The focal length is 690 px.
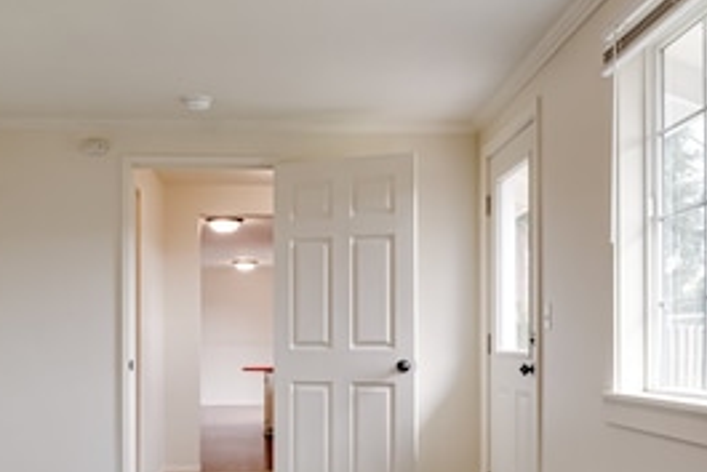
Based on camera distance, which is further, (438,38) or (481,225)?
(481,225)

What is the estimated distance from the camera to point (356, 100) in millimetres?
3821

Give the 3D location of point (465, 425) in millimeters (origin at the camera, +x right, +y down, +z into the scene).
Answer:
(622, 1113, 3986)

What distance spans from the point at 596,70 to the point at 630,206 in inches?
21.5

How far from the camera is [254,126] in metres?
4.08

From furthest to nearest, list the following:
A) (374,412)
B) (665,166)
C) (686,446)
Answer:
(374,412) > (665,166) > (686,446)

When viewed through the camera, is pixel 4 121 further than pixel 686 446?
Yes

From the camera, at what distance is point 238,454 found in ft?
20.4

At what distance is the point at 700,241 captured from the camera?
7.58 ft

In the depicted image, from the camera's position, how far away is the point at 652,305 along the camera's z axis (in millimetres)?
2515

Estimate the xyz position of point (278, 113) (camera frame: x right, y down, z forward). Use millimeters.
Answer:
(-445, -645, 3947)

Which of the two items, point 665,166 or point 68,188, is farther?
point 68,188

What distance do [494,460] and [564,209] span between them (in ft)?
5.08

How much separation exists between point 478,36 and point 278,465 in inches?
94.0

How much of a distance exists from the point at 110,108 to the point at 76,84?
1.10 feet

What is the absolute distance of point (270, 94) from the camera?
3.67m

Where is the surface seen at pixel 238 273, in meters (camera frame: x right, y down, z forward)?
(-2.01, 0.69, 11.61)

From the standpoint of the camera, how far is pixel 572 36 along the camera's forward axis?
3.03m

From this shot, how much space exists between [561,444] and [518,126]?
5.02 ft

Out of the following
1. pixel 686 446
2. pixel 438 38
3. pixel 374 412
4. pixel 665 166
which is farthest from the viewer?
pixel 374 412

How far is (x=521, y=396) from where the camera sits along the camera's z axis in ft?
11.4

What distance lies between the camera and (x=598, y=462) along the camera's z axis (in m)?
2.55

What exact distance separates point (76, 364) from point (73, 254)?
2.04ft
